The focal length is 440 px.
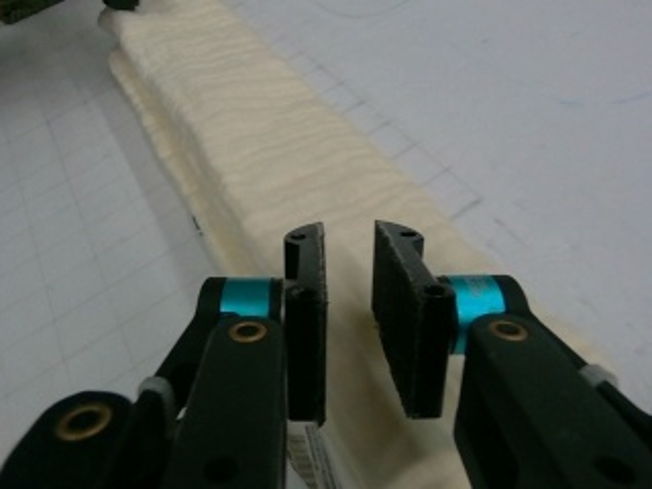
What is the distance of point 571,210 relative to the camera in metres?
0.166

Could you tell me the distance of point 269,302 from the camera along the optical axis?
0.258 ft

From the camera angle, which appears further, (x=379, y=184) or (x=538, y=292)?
(x=379, y=184)

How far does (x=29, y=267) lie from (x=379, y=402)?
16.9 cm

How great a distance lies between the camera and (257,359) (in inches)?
2.35

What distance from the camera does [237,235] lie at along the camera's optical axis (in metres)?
0.175

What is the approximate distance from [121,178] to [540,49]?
213 mm

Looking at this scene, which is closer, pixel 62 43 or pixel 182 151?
pixel 182 151

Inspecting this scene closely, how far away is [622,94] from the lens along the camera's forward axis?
0.635 ft

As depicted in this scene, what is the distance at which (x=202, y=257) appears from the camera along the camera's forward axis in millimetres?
179

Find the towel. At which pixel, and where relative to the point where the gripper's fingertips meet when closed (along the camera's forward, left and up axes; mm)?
[280,143], offset (74, 22, 49)

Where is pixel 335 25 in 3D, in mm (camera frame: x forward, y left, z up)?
(257, -5, 127)

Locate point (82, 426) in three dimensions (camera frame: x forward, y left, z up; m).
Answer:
(0.050, 0.028, -0.021)

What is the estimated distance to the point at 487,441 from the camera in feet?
0.203

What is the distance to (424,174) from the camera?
18.5cm

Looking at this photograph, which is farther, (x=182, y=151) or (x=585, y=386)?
(x=182, y=151)

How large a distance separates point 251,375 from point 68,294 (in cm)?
15.7

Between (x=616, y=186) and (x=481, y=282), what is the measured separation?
0.122 metres
